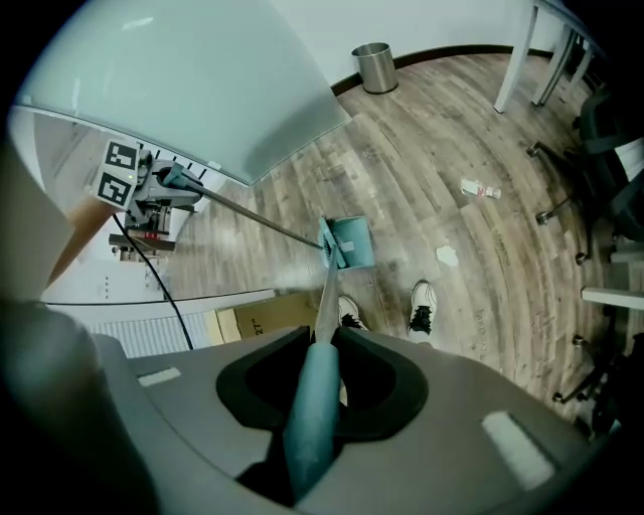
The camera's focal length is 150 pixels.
### how far away is pixel (253,274) from the camera in this shot
41.2 inches.

### What is the Euclidean distance between the broom handle at (324,303) and pixel (429,306)?
22.8 inches.

### I need to know which is nearer the camera, the broom handle at (324,303) or pixel (358,156).
The broom handle at (324,303).

